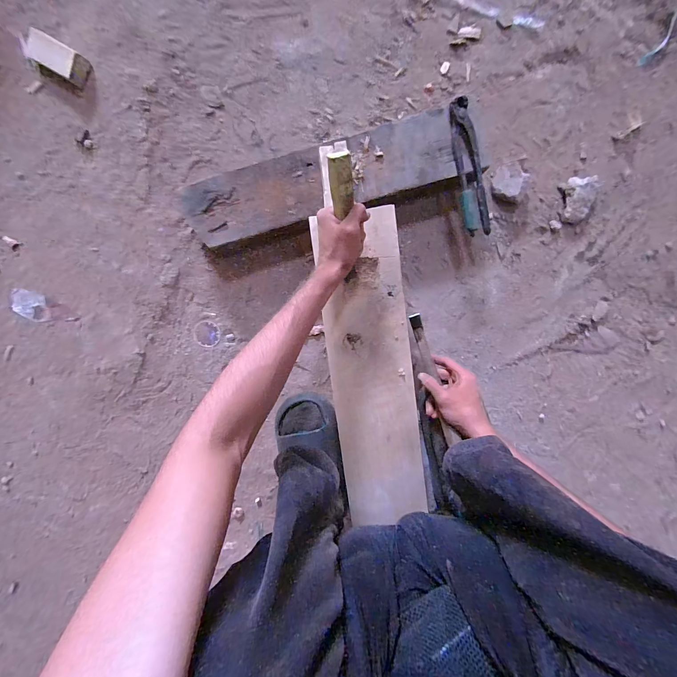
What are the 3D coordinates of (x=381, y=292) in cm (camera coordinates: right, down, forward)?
(6.9, -7.3, 49.9)

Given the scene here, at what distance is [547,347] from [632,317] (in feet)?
0.580

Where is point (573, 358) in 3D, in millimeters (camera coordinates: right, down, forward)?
(467, 39, 621)

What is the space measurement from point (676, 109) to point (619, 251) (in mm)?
266

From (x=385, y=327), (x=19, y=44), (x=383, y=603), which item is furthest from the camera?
(x=19, y=44)

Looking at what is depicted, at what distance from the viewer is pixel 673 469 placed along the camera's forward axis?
0.643 m

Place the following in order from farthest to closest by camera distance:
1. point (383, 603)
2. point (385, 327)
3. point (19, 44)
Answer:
point (19, 44), point (385, 327), point (383, 603)

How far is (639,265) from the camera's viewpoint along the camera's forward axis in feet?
1.981

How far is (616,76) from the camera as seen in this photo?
0.565 m

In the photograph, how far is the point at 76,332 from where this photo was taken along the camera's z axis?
0.614 m

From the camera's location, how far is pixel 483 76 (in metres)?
0.571

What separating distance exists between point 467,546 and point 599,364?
0.482m

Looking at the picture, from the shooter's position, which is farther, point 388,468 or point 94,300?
point 94,300

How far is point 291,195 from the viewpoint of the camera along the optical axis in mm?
529

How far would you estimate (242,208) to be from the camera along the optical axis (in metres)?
0.521

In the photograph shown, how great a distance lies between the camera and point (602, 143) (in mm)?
574

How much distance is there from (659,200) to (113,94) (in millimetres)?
1024

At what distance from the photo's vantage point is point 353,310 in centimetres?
50.2

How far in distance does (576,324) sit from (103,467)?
1020 mm

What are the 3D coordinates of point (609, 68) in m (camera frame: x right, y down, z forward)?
(0.487, -0.485, 0.561)

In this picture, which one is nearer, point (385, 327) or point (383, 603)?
point (383, 603)

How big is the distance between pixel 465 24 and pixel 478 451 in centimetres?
73.5

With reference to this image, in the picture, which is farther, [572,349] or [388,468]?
[572,349]
